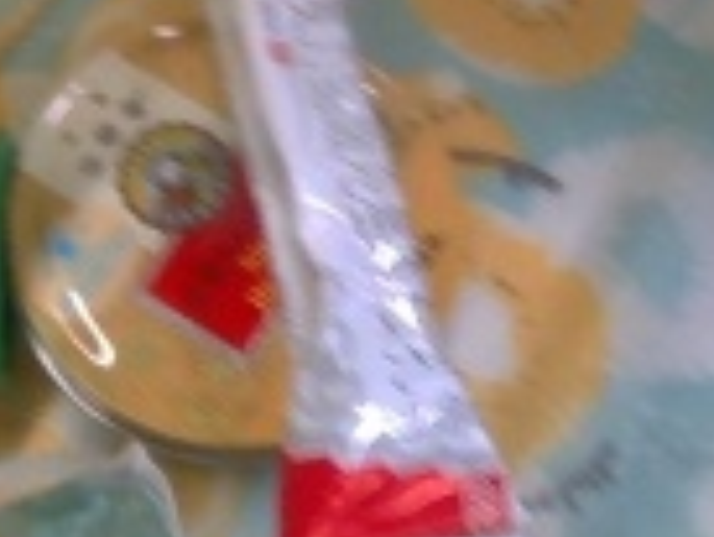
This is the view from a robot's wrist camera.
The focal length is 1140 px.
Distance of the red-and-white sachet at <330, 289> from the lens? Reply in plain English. It's about 0.150 metres away.
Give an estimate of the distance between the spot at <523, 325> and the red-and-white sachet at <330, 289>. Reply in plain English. It comes to 0.059 metres.
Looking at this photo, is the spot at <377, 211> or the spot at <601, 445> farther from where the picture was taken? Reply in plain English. the spot at <601, 445>
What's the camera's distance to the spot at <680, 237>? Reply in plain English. The camera is 0.210 metres from the spot at <680, 237>.
